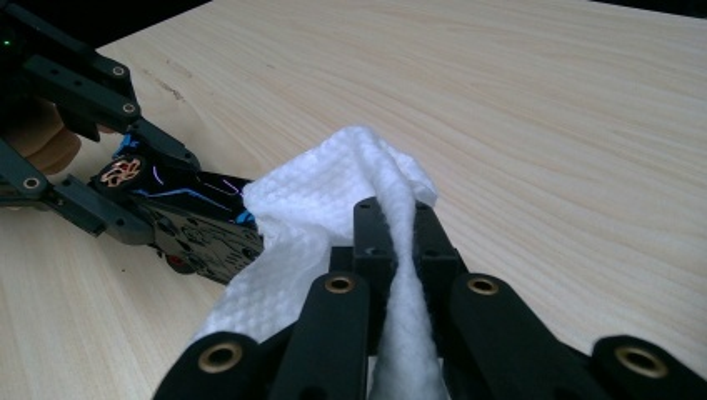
Q: Estimate the distance between the camera and the spot at (451,155). (in mm) No need to be exact.
A: around 226 mm
Q: When you look at this picture and think about how far things are from the camera, which would you say is nearer, the spot at (39,154) or the spot at (482,39)?
A: the spot at (39,154)
Q: Relative to the camera, is the spot at (25,102) farther off than the spot at (497,32)?
A: no
Q: nearer the camera? the spot at (164,100) or the spot at (72,274)
A: the spot at (72,274)
Q: In the actual world, the spot at (39,154) is how far from the spot at (451,155) (mm)? No need to be exact.
A: around 238 mm
Q: Please give distance of the spot at (497,32) from the spot at (25,102). (in mm) No need to be exact.
A: around 344 mm
